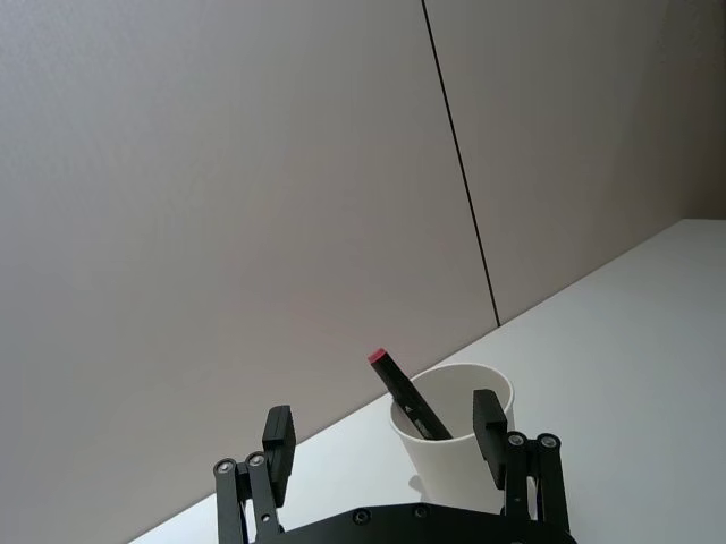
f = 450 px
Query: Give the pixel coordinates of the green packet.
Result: Green packet not visible
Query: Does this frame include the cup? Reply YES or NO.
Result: YES
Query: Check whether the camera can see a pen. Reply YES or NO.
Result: YES
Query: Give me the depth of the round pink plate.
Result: No round pink plate in view
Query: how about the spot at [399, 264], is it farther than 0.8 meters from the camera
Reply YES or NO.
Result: NO
